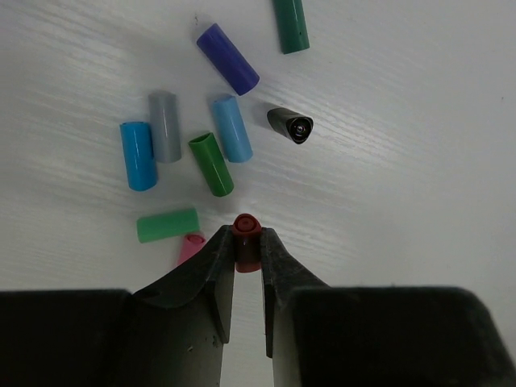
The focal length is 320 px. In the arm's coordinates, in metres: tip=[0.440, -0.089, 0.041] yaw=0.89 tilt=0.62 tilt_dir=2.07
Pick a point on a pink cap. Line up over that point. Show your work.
Pink cap: pixel (194, 242)
Spot straight below the gripper: (248, 232)
Gap right in the picture ≈ -0.024 m
Gap up in the picture ≈ -0.013 m
Picture right, in the arm's axes = (cos(yaw), sin(yaw)) = (cos(0.89), sin(0.89)) = (0.629, 0.777)
Picture up, in the arm's axes = (-sin(yaw), cos(yaw)) = (-0.777, 0.629)
Move = gap right × picture right + gap up × picture up = -0.024 × (0.629, 0.777) + (-0.013) × (-0.777, 0.629) = (-0.005, -0.027) m
Goal = tip + move = (0.440, -0.089) + (-0.005, -0.027) = (0.435, -0.116) m
Distance to move = √((-0.005)² + (-0.027)²) = 0.027 m
Lined up to begin with (within 0.02 m)? 0.027 ≥ 0.02, so no
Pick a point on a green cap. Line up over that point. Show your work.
Green cap: pixel (205, 148)
Spot straight below the gripper: (248, 232)
Gap right in the picture ≈ -0.015 m
Gap up in the picture ≈ 0.038 m
Picture right, in the arm's axes = (cos(yaw), sin(yaw)) = (cos(0.89), sin(0.89)) = (0.629, 0.777)
Picture up, in the arm's axes = (-sin(yaw), cos(yaw)) = (-0.777, 0.629)
Move = gap right × picture right + gap up × picture up = -0.015 × (0.629, 0.777) + 0.038 × (-0.777, 0.629) = (-0.039, 0.012) m
Goal = tip + move = (0.440, -0.089) + (-0.039, 0.012) = (0.401, -0.077) m
Distance to move = √((-0.039)² + 0.012²) = 0.041 m
Lined up to begin with (within 0.02 m)? 0.041 ≥ 0.02, so no
